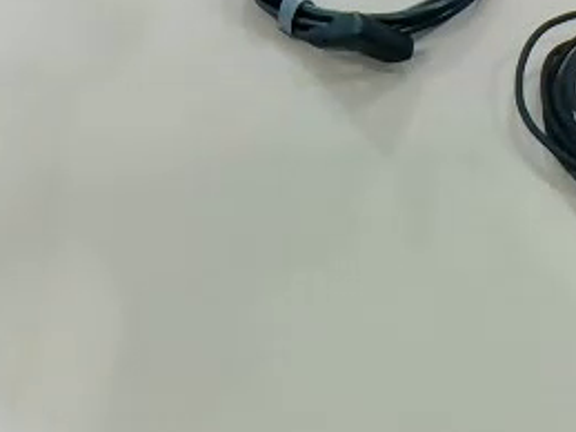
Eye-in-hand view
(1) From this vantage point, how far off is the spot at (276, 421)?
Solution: 35 cm.
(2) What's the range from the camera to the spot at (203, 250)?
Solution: 41 cm.
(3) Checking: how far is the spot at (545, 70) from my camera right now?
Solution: 41 cm.
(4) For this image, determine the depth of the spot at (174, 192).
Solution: 43 cm.
